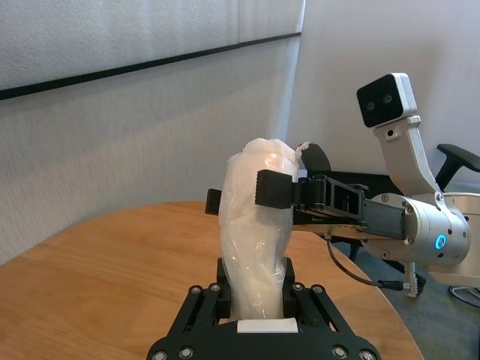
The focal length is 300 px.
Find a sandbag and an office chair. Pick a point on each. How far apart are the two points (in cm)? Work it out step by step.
Sandbag: pixel (258, 233), depth ~ 15.2 cm
Office chair: pixel (459, 157), depth ~ 92.5 cm
Offset across the image ~ 70.3 cm
Depth offset = 92.5 - 15.2 = 77.3 cm
Distance = sqrt(offset across the image**2 + depth offset**2) = sqrt(70.3**2 + 77.3**2) = 104.5 cm
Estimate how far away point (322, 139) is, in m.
1.225
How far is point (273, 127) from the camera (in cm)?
118.0
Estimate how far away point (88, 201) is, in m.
0.549
